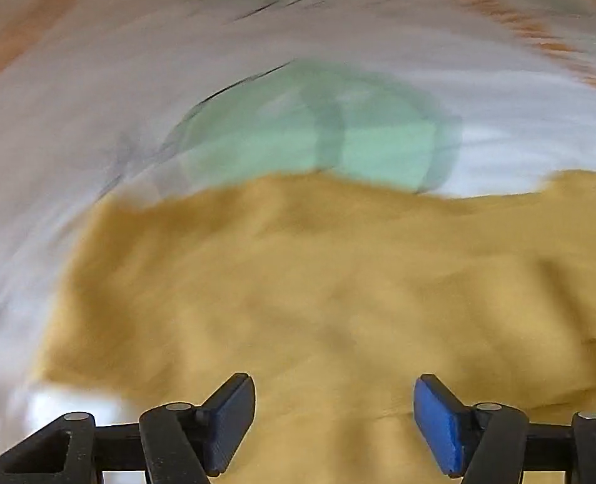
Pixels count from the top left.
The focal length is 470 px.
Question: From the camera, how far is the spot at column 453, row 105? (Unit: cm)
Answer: 40.9 centimeters.

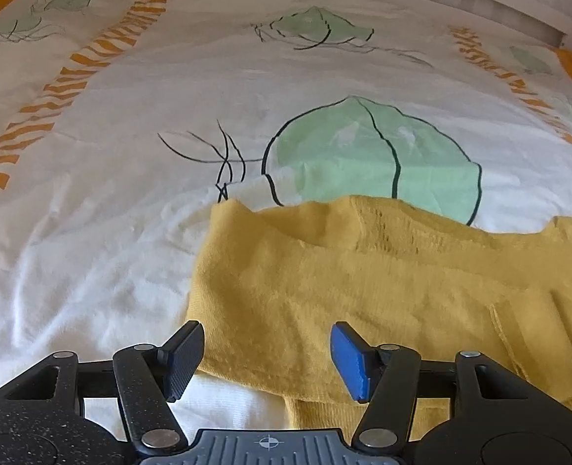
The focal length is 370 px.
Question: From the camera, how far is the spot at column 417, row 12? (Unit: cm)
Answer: 85.3 centimeters.

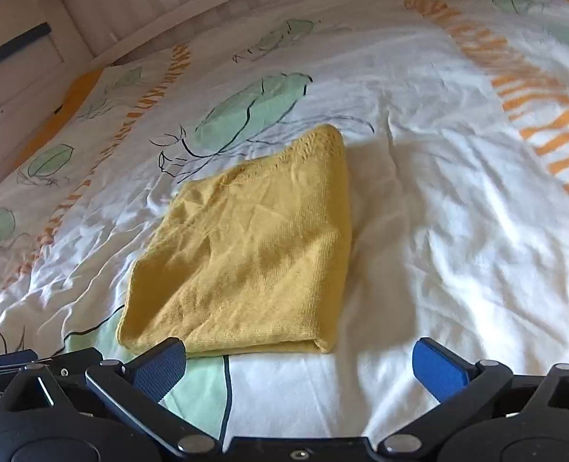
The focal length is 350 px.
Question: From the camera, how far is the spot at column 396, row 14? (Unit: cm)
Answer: 74.2 centimeters.

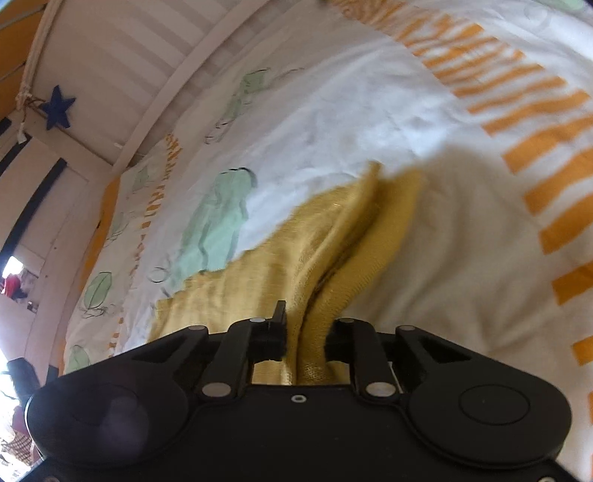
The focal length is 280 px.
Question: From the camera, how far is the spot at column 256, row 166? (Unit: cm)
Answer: 38.7 centimeters.

